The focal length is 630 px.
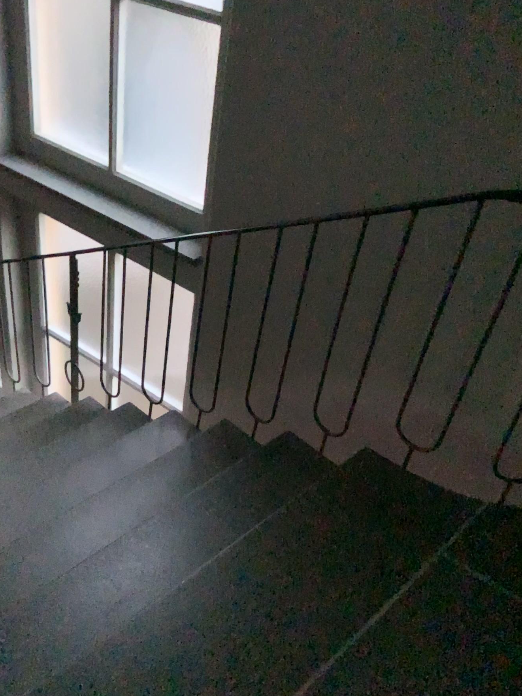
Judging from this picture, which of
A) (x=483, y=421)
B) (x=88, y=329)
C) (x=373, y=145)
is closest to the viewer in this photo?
(x=373, y=145)

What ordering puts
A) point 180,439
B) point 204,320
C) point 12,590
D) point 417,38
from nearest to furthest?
point 12,590
point 417,38
point 180,439
point 204,320

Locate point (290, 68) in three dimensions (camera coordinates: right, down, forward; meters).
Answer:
(0.10, -0.97, 2.16)

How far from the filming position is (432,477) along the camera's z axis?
2.45 metres

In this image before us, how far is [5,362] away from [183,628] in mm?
2987

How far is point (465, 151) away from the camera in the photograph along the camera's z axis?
1929 mm

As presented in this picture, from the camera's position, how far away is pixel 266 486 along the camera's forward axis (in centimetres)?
202

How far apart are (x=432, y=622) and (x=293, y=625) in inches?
13.7

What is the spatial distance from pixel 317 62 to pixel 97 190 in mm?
1589

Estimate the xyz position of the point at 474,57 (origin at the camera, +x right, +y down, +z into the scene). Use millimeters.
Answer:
(617, -843, 1805)

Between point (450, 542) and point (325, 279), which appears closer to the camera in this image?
point (450, 542)

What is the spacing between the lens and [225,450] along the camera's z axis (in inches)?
92.4

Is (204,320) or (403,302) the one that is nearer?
(403,302)

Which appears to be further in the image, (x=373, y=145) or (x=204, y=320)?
(x=204, y=320)

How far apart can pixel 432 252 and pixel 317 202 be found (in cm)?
48

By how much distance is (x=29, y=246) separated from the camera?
12.5ft

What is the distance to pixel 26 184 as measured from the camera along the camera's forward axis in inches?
139

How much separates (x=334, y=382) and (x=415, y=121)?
1.01 meters

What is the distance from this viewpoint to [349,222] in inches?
86.0

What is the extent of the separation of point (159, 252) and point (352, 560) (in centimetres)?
192

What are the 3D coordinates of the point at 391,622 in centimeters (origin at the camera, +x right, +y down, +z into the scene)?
(31, 66, 153)

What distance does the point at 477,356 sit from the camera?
1802 millimetres

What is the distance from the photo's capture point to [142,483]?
221cm
